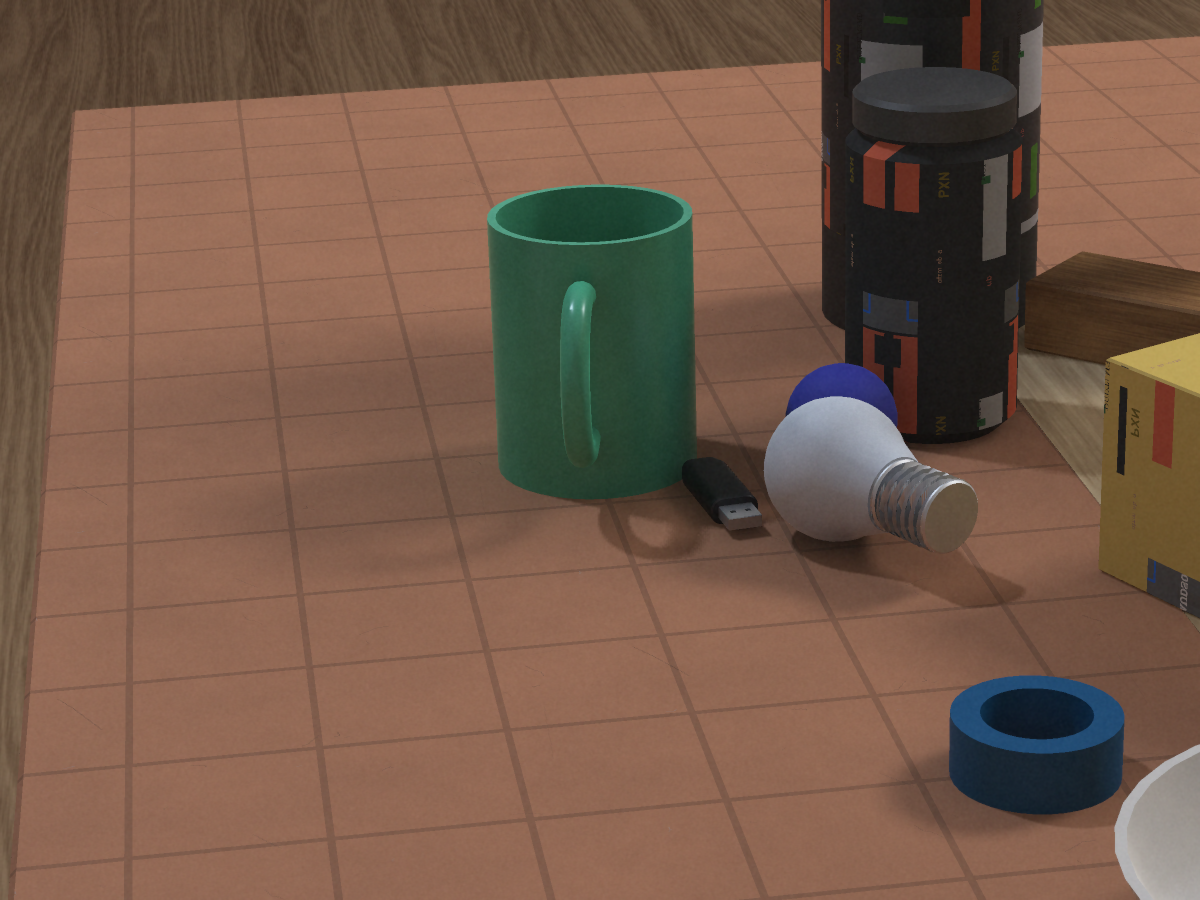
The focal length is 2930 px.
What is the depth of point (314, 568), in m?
0.99
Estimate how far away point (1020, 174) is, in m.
1.05
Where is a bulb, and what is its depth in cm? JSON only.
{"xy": [862, 479], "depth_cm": 95.9}
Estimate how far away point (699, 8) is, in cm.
455.8
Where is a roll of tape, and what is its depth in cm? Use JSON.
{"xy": [1036, 744], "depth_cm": 81.1}
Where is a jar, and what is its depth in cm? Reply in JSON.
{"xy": [935, 247], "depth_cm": 104.0}
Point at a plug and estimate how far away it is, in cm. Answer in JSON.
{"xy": [721, 493], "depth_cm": 101.0}
